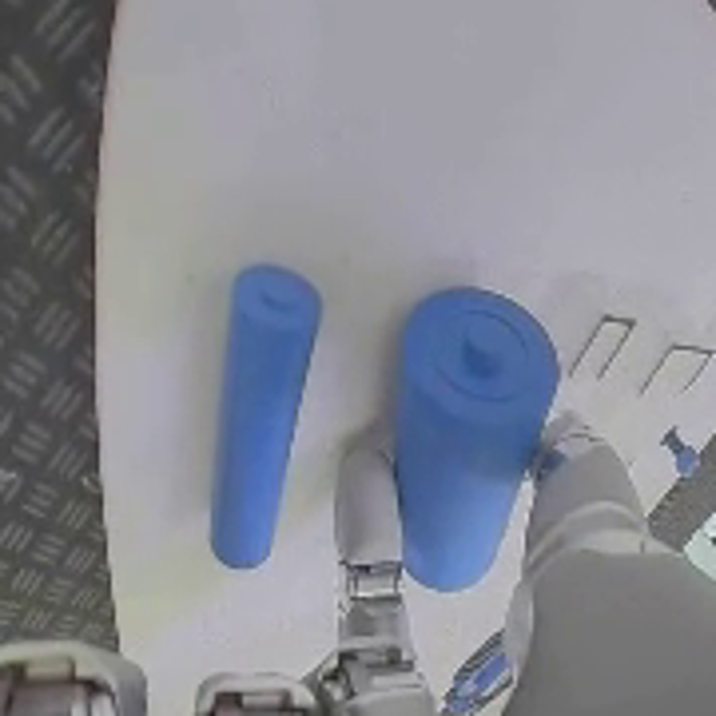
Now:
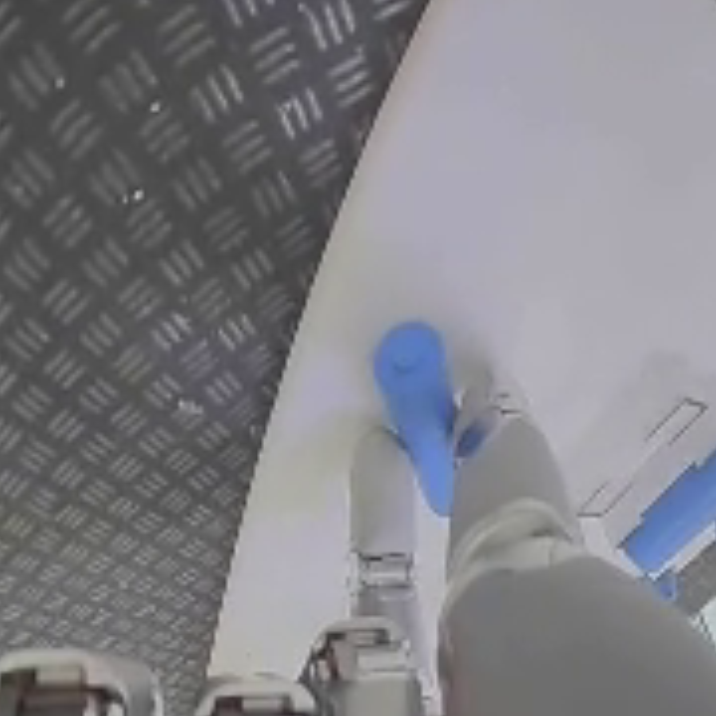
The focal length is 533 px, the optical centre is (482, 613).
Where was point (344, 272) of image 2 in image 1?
[139, 261]
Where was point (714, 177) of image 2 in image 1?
[592, 39]
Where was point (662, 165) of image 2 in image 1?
[520, 33]
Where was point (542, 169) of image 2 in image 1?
[360, 66]
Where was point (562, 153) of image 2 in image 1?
[381, 40]
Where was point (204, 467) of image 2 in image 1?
[55, 529]
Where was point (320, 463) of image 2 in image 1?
[182, 491]
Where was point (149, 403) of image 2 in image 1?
out of view
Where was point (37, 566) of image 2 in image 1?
out of view
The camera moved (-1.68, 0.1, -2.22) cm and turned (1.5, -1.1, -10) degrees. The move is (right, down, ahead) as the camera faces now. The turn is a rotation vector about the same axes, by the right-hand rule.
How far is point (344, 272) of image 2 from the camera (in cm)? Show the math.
Same point in image 1: (139, 261)
Lens distortion: too large to triangulate
Depth: about 8.8 cm
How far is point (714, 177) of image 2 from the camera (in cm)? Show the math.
Same point in image 1: (592, 39)
Lens distortion: too large to triangulate
Depth: about 10.2 cm
